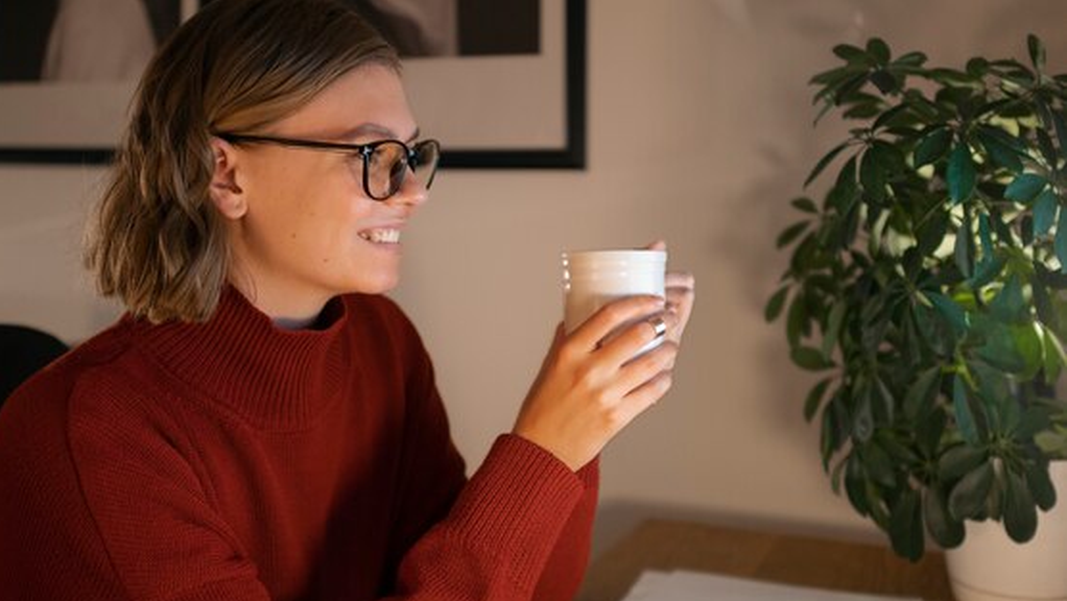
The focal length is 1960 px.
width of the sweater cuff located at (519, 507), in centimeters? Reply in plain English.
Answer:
Side to side, the width of the sweater cuff located at (519, 507) is about 10.3 centimeters.
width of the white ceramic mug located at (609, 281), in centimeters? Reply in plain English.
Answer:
Side to side, the width of the white ceramic mug located at (609, 281) is about 8.3 centimeters.
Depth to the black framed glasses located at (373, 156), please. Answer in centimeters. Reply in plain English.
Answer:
In camera coordinates, the black framed glasses located at (373, 156) has a depth of 154.3 centimeters.
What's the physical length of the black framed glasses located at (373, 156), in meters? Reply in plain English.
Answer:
Measured end to end, the black framed glasses located at (373, 156) is approximately 0.179 meters.
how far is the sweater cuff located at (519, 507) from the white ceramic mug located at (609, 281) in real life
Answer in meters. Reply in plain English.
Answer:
The distance separating the white ceramic mug located at (609, 281) and the sweater cuff located at (519, 507) is roughly 0.186 meters.
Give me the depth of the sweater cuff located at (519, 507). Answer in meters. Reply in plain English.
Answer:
In this image, the depth of the sweater cuff located at (519, 507) is roughly 1.452 meters.
